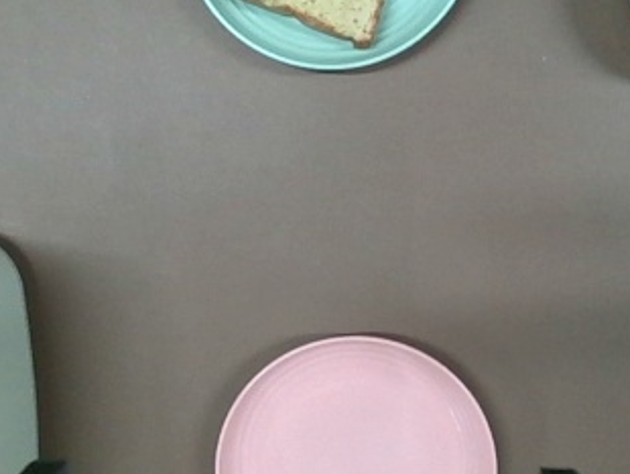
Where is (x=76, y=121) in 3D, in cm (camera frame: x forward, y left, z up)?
(56.4, 16.8, 8.2)

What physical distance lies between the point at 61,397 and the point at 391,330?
24.6 centimetres

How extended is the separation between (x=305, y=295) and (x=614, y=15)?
29.2 cm

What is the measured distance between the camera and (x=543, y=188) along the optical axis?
54.7 centimetres

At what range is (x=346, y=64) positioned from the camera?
0.530 metres

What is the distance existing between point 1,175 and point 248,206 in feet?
0.588

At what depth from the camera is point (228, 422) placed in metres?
0.566

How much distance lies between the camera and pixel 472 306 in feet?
1.840

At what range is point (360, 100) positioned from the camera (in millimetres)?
549

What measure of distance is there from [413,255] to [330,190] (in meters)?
0.075

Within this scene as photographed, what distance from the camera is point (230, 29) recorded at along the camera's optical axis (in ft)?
1.729

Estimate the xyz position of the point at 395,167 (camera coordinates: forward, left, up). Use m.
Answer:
(0.553, -0.057, 0.049)

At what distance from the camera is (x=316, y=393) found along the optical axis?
22.54 inches

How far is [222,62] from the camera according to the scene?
0.552 meters

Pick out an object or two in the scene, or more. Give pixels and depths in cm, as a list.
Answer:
- pink plate [354,470]: 57.7 cm
